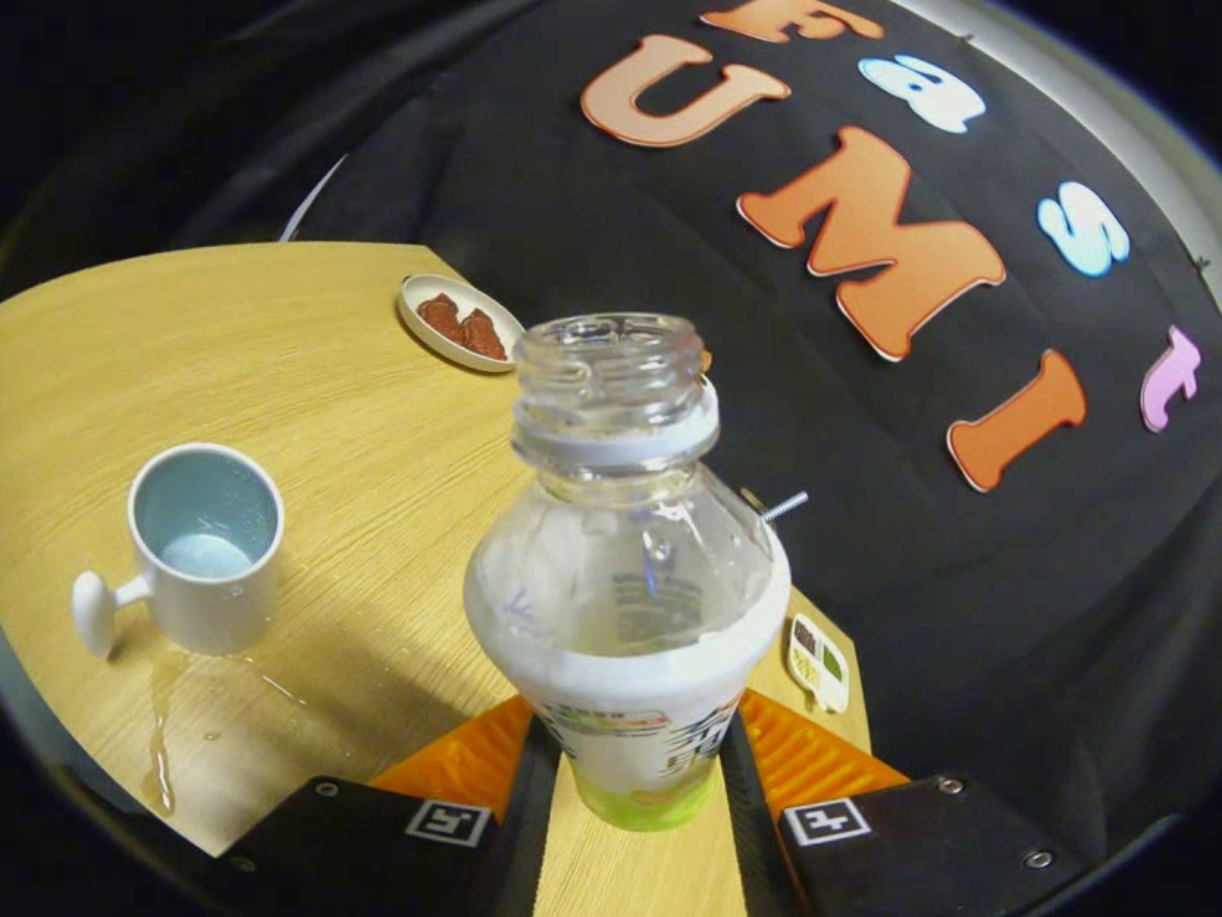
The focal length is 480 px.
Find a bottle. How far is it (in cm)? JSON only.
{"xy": [629, 563], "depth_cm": 7.8}
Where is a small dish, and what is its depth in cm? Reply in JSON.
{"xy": [460, 324], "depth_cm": 61.6}
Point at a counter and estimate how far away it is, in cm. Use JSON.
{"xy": [306, 372], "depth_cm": 38.4}
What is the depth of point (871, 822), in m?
0.061
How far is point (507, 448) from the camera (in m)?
0.528
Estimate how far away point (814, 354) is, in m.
0.647
